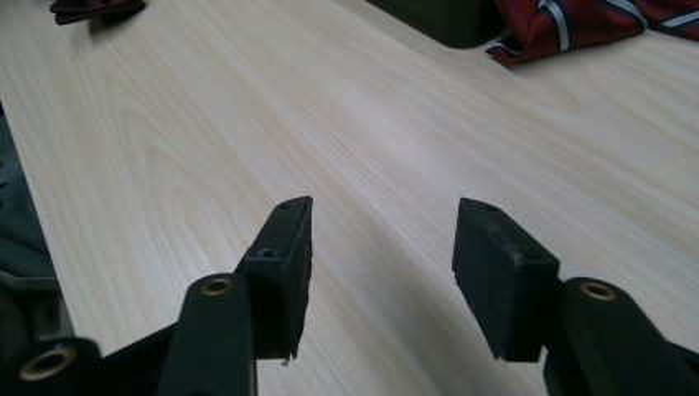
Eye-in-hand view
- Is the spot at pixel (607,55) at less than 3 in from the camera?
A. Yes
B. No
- B
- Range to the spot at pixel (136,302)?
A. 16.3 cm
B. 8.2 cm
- A
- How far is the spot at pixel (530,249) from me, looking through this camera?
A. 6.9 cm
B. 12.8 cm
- A
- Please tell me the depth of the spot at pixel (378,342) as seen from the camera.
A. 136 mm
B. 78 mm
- A
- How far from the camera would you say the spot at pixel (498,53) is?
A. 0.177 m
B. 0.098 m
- A
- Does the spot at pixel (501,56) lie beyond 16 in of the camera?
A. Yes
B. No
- B
